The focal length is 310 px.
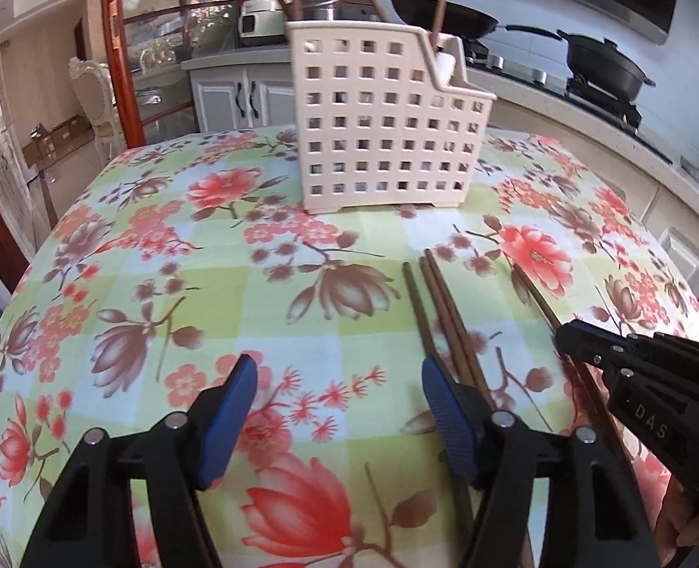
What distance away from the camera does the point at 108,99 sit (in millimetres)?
1272

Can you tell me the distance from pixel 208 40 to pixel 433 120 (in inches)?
60.66

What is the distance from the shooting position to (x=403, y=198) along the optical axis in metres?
0.243

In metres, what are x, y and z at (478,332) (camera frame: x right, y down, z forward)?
(0.078, 0.029, 0.172)

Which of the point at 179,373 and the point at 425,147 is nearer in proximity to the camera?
the point at 179,373

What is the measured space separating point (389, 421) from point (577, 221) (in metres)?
0.304

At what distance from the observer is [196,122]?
1099 mm

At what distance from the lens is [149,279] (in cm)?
19.0

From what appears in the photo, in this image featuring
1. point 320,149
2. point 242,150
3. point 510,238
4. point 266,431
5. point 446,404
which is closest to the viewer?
point 446,404

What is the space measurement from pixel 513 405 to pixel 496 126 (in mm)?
570

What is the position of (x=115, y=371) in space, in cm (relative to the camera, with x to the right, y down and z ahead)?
(-14.1, 5.3, 14.0)

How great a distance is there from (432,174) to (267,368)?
188mm

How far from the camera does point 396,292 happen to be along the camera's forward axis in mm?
191

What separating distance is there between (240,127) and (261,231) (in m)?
0.938

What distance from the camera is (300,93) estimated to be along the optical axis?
165 millimetres

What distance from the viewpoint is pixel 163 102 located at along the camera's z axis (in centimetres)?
103.7

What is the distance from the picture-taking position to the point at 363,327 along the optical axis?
173 mm

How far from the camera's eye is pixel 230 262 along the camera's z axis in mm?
204

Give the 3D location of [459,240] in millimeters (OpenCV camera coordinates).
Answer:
(86, -34, 229)

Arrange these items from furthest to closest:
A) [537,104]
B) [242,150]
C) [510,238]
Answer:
[537,104] > [242,150] > [510,238]

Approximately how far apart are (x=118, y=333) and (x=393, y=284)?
187 mm

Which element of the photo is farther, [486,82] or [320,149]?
[486,82]
